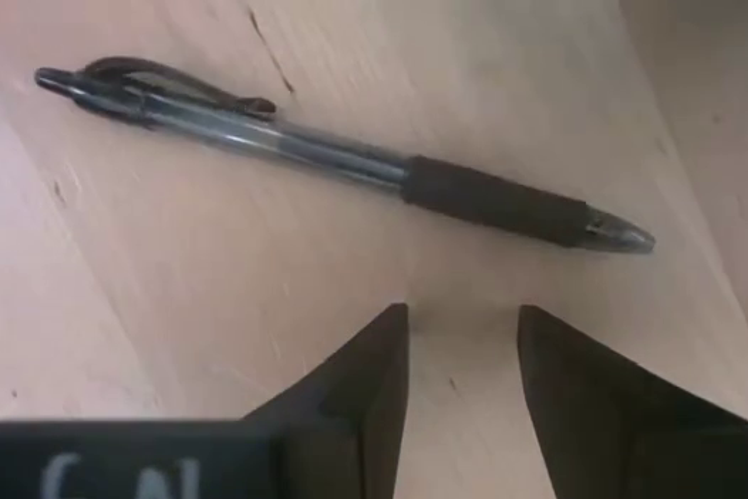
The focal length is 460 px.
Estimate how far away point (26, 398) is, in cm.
12.3
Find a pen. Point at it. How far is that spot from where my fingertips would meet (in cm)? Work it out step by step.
Where the fingertips would meet: at (469, 334), depth ≈ 10.9 cm
Pen: at (131, 90), depth ≈ 10.4 cm
Forward = object depth − fingertip depth = 10.4 − 10.9 = -0.5 cm
Right of the fingertips ≈ -7.7 cm
Down from the fingertips ≈ -5.6 cm
Straight-line distance = √(forward² + right² + down²) = √((-0.5)² + (-7.7)² + (-5.6)²) = 9.5 cm
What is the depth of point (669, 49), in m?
0.097
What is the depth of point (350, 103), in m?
0.104
